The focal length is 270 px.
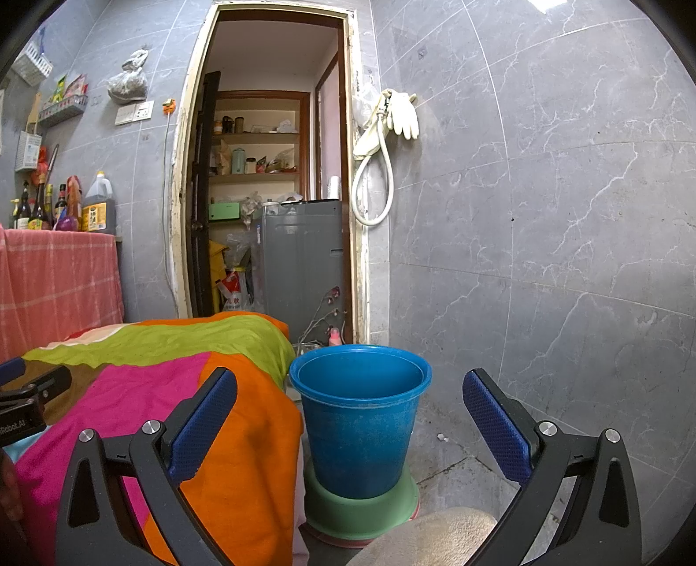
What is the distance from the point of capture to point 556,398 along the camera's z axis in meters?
0.432

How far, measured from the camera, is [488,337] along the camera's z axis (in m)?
0.647

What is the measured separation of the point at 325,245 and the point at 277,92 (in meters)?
1.666

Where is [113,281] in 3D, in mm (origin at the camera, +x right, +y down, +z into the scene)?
(-764, -14, 636)

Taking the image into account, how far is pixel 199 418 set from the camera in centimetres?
7.7

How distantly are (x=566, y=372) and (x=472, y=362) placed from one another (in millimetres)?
316

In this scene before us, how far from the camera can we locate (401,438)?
0.428 meters

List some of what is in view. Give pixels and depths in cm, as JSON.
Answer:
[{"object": "round blue plastic bucket", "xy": [360, 419], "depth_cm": 38.0}]

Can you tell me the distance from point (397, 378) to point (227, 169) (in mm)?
2121

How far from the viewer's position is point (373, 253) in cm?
110.8

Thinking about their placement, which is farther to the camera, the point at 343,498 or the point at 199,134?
the point at 199,134

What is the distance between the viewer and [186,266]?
0.872 meters

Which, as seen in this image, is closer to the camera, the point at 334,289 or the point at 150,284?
the point at 150,284

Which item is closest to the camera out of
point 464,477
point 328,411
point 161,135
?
point 328,411

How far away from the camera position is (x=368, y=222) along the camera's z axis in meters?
0.978

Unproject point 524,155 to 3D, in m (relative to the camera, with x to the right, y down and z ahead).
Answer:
(0.409, -0.299, 0.480)

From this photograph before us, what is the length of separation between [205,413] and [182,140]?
1072 millimetres

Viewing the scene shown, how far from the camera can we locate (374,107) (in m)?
0.884
